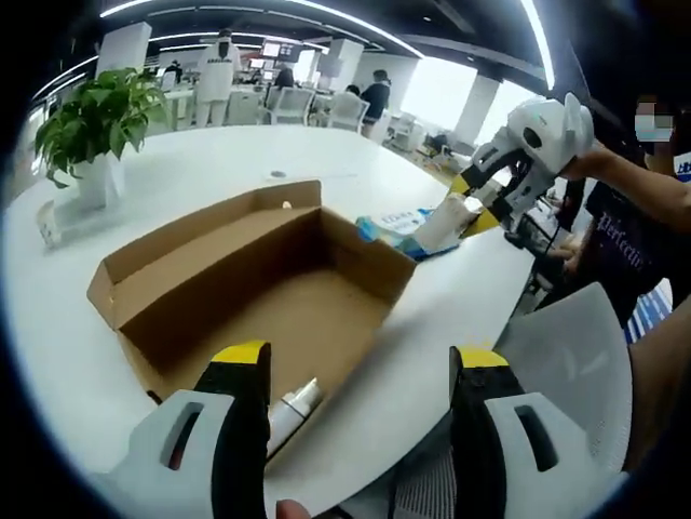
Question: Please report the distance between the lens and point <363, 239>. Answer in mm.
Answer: 296 mm.

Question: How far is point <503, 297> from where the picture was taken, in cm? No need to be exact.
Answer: 43 cm.

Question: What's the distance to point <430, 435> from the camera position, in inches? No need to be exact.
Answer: 7 in.

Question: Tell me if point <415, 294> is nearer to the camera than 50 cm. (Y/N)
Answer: Y.

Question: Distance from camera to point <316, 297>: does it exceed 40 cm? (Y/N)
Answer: N.

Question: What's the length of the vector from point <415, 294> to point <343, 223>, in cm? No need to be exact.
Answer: 17 cm.

